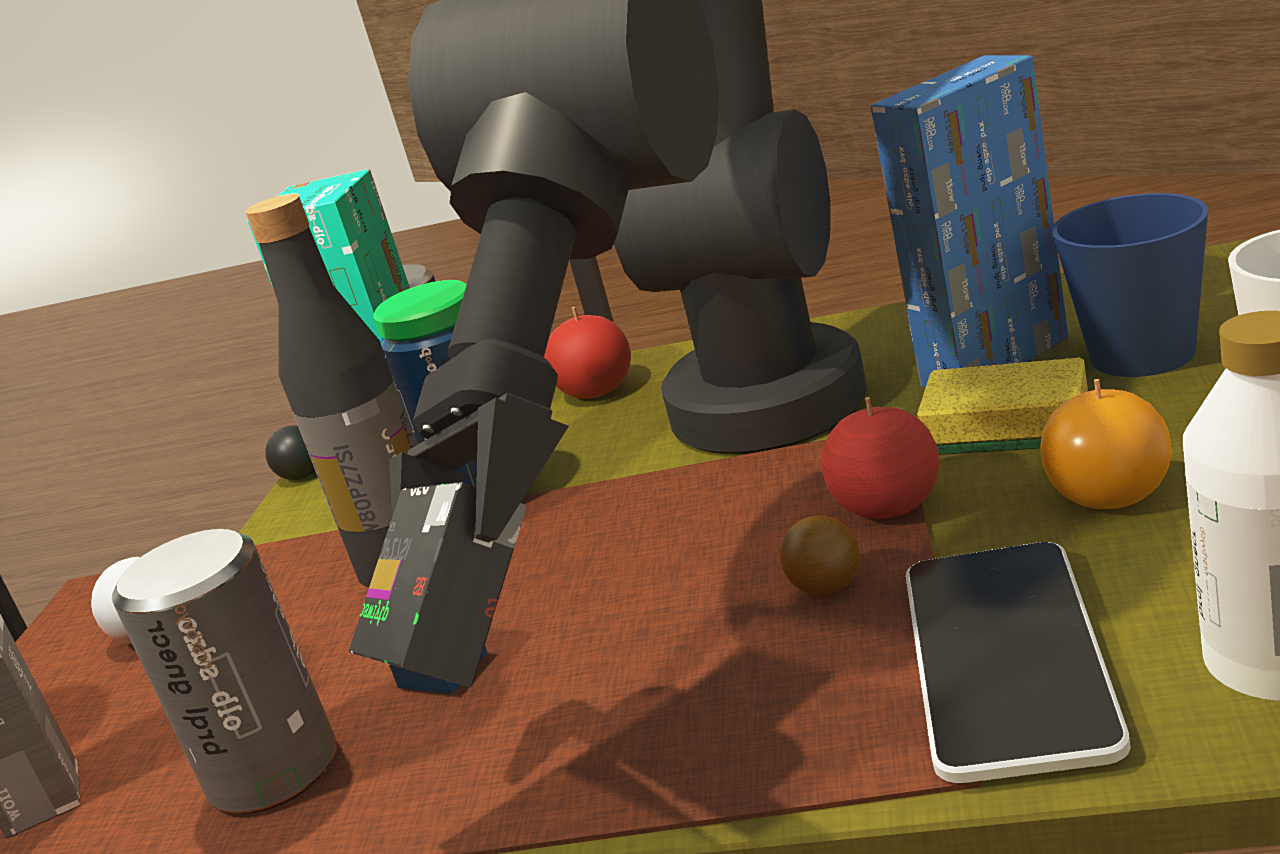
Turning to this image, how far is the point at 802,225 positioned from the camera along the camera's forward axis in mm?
829

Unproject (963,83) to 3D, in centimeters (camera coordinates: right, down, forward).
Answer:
(18.9, -20.0, 80.6)

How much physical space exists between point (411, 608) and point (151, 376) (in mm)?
4300

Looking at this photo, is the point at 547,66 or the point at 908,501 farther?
the point at 908,501

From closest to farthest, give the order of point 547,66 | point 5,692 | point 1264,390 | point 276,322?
point 1264,390 < point 547,66 < point 5,692 < point 276,322

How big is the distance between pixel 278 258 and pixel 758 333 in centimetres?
29.2

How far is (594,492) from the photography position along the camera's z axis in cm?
86.4

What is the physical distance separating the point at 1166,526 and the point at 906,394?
0.234 metres

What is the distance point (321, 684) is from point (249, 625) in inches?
5.11

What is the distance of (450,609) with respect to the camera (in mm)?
522

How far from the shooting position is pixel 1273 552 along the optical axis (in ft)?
1.719

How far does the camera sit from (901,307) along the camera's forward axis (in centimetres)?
101.9

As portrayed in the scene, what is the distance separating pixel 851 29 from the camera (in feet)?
14.223

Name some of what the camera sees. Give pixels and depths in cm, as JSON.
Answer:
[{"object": "ball", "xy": [819, 555], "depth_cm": 67.4}, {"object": "phone", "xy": [1011, 666], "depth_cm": 59.6}]

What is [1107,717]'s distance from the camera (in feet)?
1.814

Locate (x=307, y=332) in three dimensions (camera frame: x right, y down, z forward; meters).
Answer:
(-0.183, -0.052, 0.758)

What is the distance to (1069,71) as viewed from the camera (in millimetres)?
3927
